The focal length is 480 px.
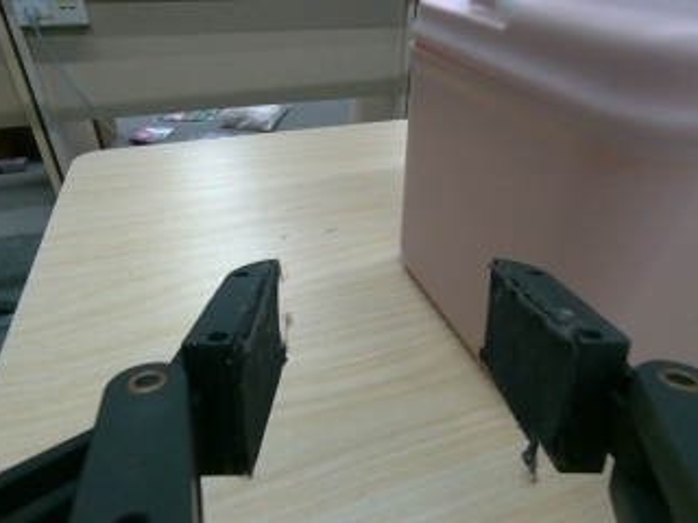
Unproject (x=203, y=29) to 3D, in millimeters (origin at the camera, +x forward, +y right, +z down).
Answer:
(1382, -426, -683)

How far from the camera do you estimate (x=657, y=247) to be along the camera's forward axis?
0.461 feet

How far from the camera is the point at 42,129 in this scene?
1.392 meters

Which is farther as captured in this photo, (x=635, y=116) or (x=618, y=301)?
(x=618, y=301)

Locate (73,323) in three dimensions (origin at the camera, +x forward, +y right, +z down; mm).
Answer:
(244, -143, 32)

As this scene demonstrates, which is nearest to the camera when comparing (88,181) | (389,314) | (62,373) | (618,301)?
(618,301)

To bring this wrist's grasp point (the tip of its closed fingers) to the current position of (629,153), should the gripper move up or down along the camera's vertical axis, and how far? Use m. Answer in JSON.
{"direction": "up", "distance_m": 0.037}

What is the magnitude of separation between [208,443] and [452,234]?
17.4cm

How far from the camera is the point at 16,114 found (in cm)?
136.1

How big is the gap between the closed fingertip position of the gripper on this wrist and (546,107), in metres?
0.088

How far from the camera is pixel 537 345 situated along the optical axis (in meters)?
0.082

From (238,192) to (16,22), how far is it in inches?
51.42

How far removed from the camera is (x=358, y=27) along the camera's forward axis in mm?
1502

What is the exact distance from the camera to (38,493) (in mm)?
60

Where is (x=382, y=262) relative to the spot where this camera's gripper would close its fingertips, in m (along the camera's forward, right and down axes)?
(0.186, 0.012, -0.007)

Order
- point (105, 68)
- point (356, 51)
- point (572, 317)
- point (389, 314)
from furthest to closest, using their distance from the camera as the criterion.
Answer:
point (356, 51) > point (105, 68) > point (389, 314) > point (572, 317)

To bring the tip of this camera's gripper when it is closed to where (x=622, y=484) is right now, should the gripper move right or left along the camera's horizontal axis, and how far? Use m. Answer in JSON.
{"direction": "right", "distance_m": 0.031}

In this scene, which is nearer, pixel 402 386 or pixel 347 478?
pixel 347 478

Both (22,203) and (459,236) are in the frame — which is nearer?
(459,236)

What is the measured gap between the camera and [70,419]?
0.647 feet

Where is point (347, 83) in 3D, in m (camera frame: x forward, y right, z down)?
(1.607, -0.004, -0.604)

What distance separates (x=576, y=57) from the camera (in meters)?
0.140

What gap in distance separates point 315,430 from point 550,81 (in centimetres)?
15.8

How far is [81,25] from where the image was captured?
128.3 cm

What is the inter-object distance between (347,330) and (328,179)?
0.181 m

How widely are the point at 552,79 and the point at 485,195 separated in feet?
0.181

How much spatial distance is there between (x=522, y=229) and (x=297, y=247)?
6.54 inches
